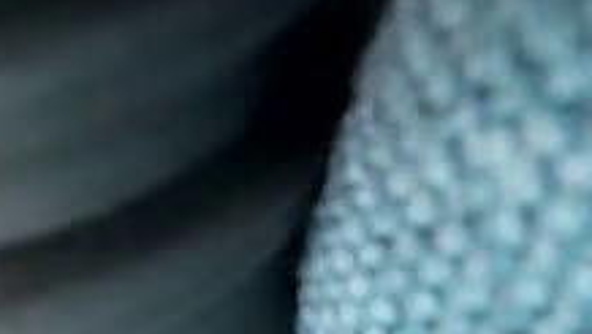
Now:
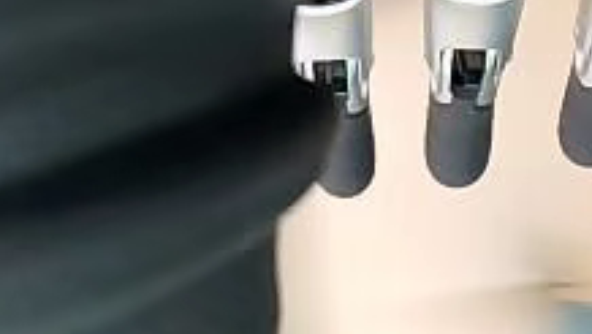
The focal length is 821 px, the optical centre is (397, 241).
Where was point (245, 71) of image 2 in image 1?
on the gripper
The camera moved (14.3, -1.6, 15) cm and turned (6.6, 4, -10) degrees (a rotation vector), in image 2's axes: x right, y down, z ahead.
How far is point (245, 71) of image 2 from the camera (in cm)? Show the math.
Match in image 1: it moves with the camera, so can't triangulate
Depth ≈ 6.1 cm
